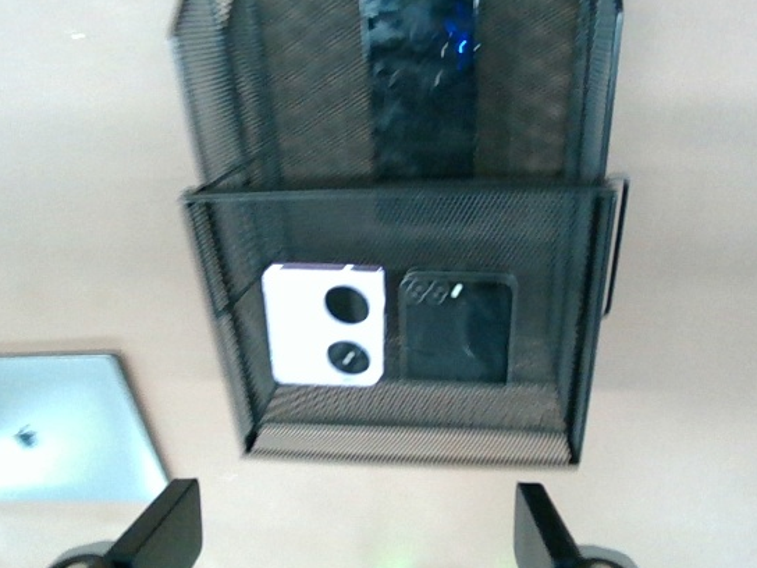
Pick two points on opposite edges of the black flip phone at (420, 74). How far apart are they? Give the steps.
Physical size ≈ 6.8 cm
Endpoints: (370, 75), (475, 73)
Size in the image = √((475 - 370)² + (75 - 73)²) = 105 px
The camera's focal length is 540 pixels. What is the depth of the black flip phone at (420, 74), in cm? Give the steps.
Depth = focal length · physical size / size in the image = 540 · 6.8 / 105 = 35.0 cm
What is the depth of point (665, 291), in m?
0.470
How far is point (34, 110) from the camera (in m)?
0.456
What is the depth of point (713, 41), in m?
0.380
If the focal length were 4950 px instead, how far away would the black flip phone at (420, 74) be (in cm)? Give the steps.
Depth = focal length · physical size / size in the image = 4950 · 6.8 / 105 = 320.6 cm
